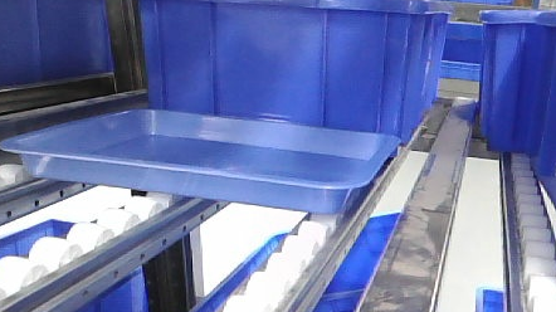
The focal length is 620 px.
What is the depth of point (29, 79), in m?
0.863
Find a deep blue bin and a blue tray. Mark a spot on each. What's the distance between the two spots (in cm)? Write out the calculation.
Deep blue bin: pixel (292, 53), depth ≈ 70.6 cm
Blue tray: pixel (199, 154), depth ≈ 67.5 cm
Difference in the image plane ≈ 15.5 cm
Depth difference = 70.6 - 67.5 = 3.1 cm
Distance = sqrt(difference in the image plane^2 + depth difference^2) = sqrt(15.5^2 + 3.1^2) = 15.8 cm
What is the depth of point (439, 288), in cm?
35.5
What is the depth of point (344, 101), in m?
0.713
